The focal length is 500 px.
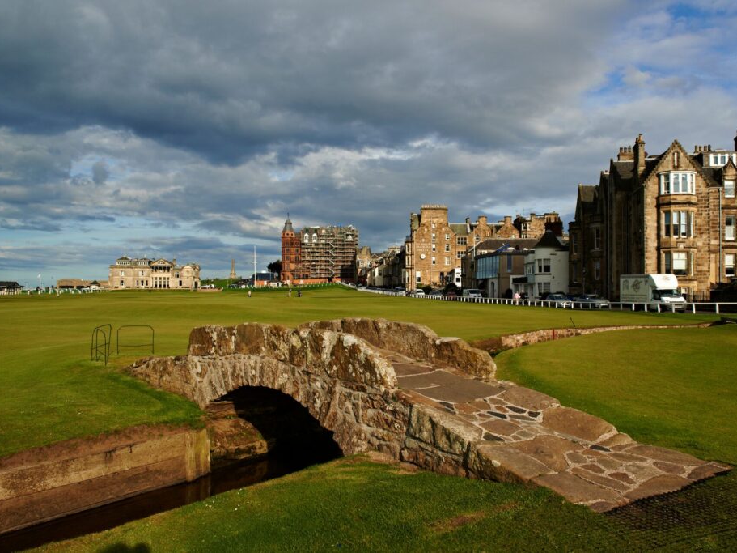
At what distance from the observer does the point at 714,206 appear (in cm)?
4849

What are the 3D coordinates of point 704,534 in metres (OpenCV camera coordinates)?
(3.45, 2.66, 5.09)

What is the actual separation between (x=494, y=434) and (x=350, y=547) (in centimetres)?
301

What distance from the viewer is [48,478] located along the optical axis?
457 inches

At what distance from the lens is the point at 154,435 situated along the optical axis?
45.0 ft

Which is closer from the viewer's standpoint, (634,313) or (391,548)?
(391,548)

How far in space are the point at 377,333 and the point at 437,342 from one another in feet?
6.68

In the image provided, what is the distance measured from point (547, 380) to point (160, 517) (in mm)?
9541

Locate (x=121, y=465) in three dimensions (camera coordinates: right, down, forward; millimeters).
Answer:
(-6229, 4768, 12869)

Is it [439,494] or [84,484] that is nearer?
[439,494]

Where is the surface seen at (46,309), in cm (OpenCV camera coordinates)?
(-3348, 347, 5318)

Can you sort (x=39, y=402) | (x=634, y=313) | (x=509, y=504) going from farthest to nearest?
(x=634, y=313) → (x=39, y=402) → (x=509, y=504)

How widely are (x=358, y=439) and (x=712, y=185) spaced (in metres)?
53.2

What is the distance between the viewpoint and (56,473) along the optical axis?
1173 centimetres

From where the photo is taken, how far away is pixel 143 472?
13.3m

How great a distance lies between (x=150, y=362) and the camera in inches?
682

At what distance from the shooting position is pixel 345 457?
943 centimetres

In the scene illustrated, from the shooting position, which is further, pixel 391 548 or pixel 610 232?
pixel 610 232

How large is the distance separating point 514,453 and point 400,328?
6.71 meters

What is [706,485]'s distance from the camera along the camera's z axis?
249 inches

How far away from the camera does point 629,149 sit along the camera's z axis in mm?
57119

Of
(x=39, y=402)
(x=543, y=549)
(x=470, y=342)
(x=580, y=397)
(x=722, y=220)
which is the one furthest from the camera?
(x=722, y=220)

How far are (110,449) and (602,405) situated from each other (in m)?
11.7
